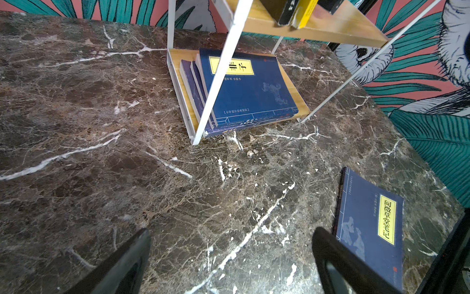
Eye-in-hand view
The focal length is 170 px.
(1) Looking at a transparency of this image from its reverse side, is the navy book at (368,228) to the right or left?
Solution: left
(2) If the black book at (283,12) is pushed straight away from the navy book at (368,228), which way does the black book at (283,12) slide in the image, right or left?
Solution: left
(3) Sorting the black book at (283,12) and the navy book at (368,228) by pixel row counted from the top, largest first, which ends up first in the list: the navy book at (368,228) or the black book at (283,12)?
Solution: the navy book
